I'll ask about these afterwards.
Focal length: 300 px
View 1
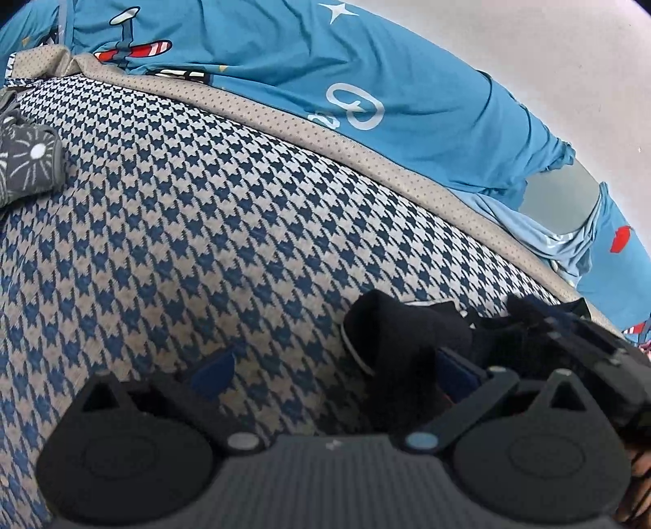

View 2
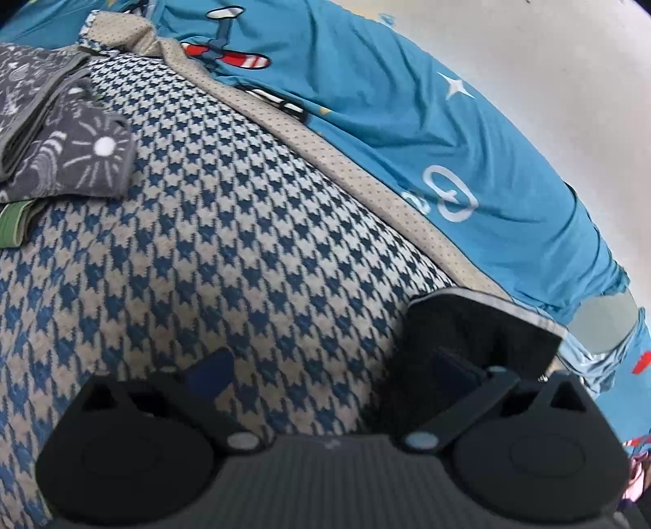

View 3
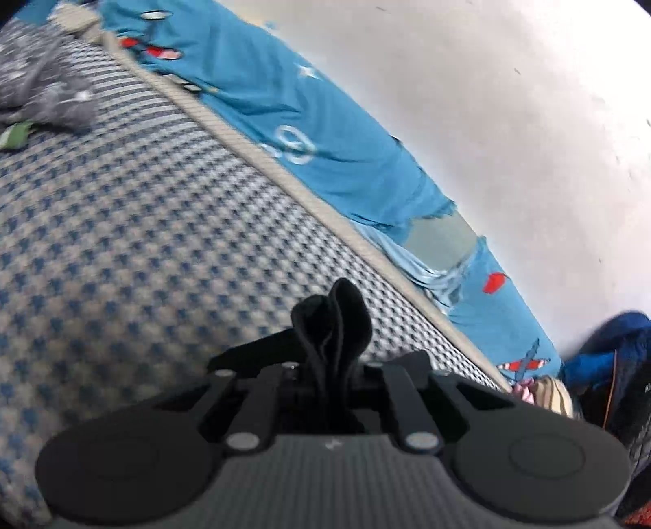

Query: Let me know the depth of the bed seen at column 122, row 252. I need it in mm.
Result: approx. 224 mm
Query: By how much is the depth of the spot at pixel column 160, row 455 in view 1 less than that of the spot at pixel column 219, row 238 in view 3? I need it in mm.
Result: 272 mm
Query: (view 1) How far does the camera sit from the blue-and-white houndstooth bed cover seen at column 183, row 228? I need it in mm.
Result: approx. 220 mm
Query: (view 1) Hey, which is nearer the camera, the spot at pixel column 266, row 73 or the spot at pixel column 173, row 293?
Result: the spot at pixel column 173, row 293
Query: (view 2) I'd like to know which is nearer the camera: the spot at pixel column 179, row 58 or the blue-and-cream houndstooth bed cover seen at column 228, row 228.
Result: the blue-and-cream houndstooth bed cover seen at column 228, row 228
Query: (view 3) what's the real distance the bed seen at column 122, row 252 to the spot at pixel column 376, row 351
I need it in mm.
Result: approx. 328 mm
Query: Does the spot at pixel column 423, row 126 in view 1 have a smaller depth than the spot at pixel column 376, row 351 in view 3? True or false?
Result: true
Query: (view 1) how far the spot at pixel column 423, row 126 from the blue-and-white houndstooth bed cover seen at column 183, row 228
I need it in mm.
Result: approx. 291 mm
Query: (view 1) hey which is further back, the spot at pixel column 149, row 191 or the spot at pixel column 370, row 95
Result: the spot at pixel column 370, row 95
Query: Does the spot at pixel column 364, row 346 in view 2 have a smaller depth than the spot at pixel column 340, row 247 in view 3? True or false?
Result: true
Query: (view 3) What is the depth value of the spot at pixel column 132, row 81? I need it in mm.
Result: approx. 338 mm
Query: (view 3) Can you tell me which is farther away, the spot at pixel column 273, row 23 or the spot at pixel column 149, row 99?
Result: the spot at pixel column 273, row 23
